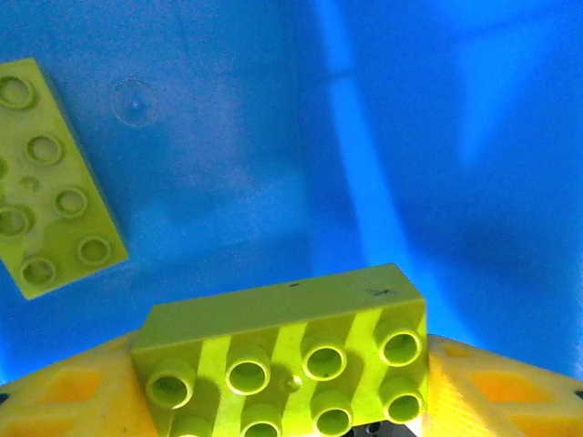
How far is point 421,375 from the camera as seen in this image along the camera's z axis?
68 mm

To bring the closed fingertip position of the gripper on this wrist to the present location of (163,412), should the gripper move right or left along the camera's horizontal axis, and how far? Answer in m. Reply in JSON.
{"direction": "left", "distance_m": 0.023}

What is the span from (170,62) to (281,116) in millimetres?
45

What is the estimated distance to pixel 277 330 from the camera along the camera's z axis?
0.075m

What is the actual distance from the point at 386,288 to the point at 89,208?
0.296ft

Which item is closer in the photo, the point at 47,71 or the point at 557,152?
the point at 557,152

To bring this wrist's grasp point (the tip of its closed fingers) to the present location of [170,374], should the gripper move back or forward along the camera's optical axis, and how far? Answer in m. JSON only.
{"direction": "back", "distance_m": 0.022}

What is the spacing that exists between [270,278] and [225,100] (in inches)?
3.02

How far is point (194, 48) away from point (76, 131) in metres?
0.050

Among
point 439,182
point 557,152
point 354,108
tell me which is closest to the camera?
point 557,152

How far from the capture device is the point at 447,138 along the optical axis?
90 millimetres

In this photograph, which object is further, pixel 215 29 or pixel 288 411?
pixel 215 29

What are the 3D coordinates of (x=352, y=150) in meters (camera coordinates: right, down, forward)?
(0.023, -0.024, 0.126)

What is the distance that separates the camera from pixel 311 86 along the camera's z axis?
5.45 inches

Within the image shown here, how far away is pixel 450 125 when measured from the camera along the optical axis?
0.289 ft

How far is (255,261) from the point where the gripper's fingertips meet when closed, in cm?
6.6

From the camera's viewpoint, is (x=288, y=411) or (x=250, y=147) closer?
(x=288, y=411)

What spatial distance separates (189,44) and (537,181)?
0.116 m

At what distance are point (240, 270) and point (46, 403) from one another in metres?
0.095

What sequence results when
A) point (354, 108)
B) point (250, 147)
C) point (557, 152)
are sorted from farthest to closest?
point (250, 147) > point (354, 108) > point (557, 152)

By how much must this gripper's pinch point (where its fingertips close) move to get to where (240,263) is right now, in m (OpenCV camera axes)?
(-0.020, -0.017, 0.059)

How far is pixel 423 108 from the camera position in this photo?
95 millimetres

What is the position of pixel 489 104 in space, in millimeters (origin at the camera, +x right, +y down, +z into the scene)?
(45, -25, 78)

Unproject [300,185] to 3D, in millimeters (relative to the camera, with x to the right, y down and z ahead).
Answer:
(6, -15, 154)

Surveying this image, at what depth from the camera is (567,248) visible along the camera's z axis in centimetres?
7.0

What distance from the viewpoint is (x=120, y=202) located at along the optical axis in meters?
0.129

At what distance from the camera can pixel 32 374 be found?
6.8cm
